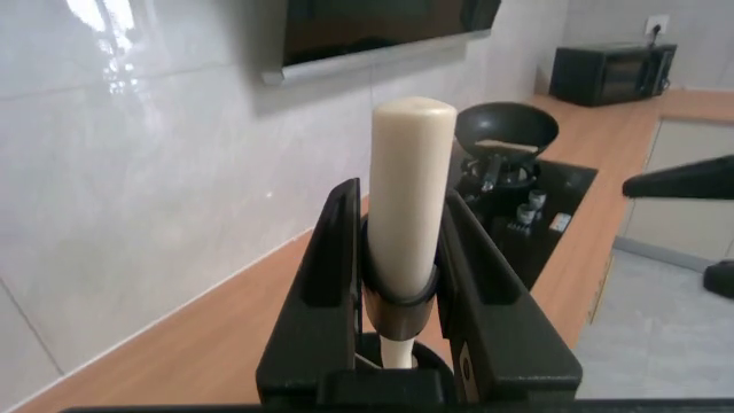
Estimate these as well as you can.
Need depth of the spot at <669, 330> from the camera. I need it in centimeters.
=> About 147.4 centimeters.
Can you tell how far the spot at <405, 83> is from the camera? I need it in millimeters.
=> Somewhere near 1052 millimeters.
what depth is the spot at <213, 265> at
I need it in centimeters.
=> About 73.2 centimeters.
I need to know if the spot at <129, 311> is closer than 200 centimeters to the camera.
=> Yes
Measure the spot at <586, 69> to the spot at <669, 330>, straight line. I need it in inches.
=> Somewhere around 44.1 inches.
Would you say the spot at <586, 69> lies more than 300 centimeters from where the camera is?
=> No
